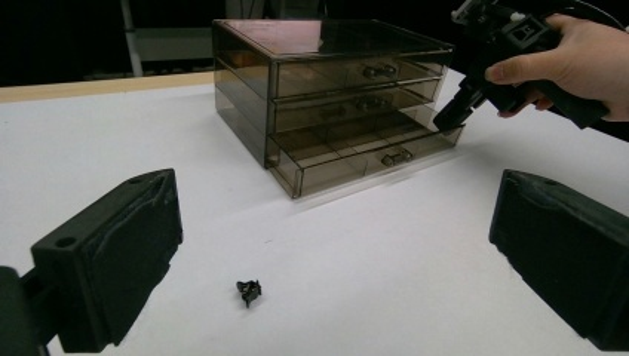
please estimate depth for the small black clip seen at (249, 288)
Somewhere near 19.5cm.
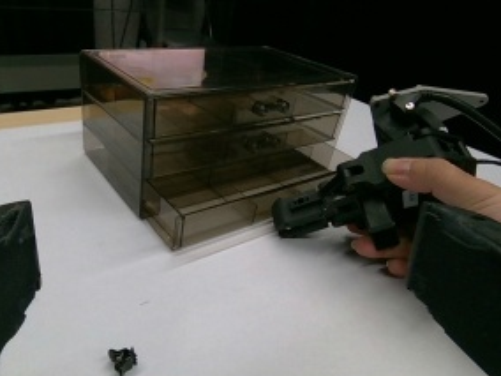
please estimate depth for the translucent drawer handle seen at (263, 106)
Somewhere near 32.5cm.
